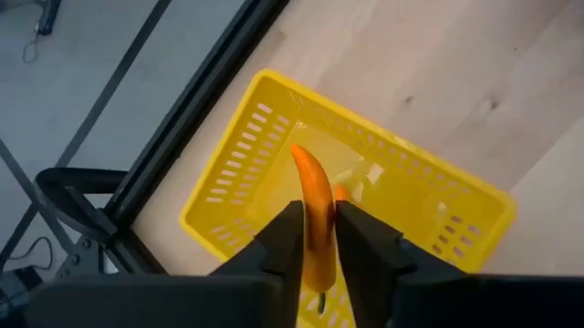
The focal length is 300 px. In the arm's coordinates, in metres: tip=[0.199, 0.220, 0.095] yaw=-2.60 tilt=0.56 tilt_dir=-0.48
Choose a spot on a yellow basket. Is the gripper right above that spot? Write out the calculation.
Yellow basket: pixel (239, 173)
Going straight down, the gripper lands at: (321, 218)
Offset right in the picture ≈ -0.075 m
Offset up in the picture ≈ 0.026 m
Picture right, in the arm's axes = (cos(yaw), sin(yaw)) = (cos(-2.60), sin(-2.60)) = (-0.857, -0.516)
Picture up, in the arm's axes = (-sin(yaw), cos(yaw)) = (0.516, -0.857)
Move = offset right * picture right + offset up * picture up = -0.075 * (-0.857, -0.516) + 0.026 * (0.516, -0.857) = (0.078, 0.016) m
New position = tip + move = (0.199, 0.220) + (0.078, 0.016) = (0.277, 0.236) m
Length of the move = sqrt(0.078^2 + 0.016^2) = 0.080 m
Lined up (within 0.02 m)? 0.080 >= 0.02, so no
